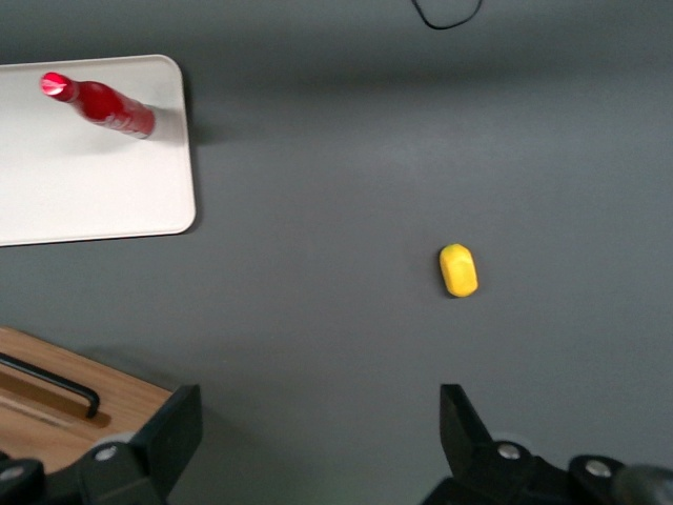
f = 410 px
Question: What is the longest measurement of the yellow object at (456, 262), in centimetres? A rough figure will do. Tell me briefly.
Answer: About 8 centimeters, I think.

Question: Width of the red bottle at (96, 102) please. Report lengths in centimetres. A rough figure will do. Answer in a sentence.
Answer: I'd say 5 centimeters.

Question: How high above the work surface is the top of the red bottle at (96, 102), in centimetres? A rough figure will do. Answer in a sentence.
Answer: Its top is 18 centimeters up.

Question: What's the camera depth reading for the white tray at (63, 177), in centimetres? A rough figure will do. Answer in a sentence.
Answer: It's about 62 centimeters away.

